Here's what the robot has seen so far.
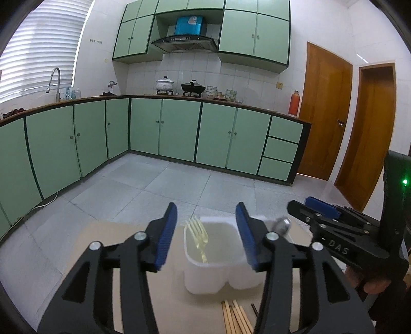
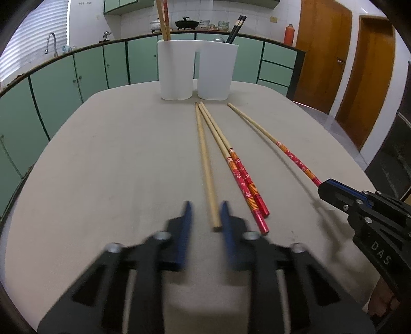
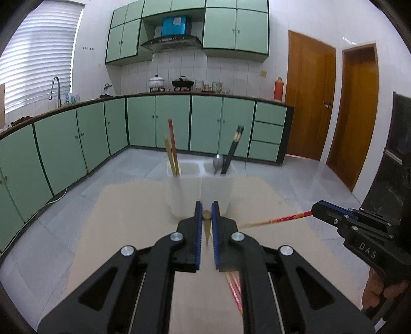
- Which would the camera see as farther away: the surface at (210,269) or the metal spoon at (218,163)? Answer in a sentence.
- Checking the surface at (210,269) against the metal spoon at (218,163), the farther from the camera turns out to be the metal spoon at (218,163).
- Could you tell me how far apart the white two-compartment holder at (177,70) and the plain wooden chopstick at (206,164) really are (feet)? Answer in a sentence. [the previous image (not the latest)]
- Measured point to point, the white two-compartment holder at (177,70) and the plain wooden chopstick at (206,164) are 0.7 feet apart.
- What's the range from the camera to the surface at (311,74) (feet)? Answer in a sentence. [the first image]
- Relative to the camera, the surface at (311,74) sits at a depth of 5.1 feet.
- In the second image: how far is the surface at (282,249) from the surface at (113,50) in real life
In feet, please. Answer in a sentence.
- Between the surface at (113,50) and the surface at (282,249), the distance is 7.1 feet.
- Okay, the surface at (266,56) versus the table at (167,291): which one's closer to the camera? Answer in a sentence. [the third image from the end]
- Of the surface at (266,56) and the table at (167,291), nearest the camera position is the table at (167,291).
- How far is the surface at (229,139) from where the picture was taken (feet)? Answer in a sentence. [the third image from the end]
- The range from the camera to the surface at (229,139) is 5.5 feet.
